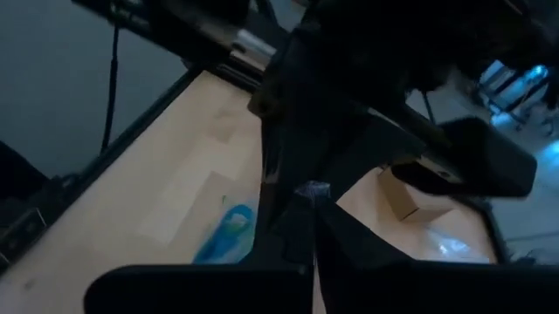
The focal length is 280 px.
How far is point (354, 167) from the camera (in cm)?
11.1
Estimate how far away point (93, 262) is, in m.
0.299
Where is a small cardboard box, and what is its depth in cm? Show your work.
Location: (417, 208)
Endpoints: (379, 186), (438, 216)
Size in the image = √((438 - 379)² + (216 - 186)²) = 66 px
True size ≈ 12.4 cm
Distance = focal length × true size / size in the image = 280 × 12.4 / 66 = 52.6 cm
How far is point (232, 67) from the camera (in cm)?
60.6
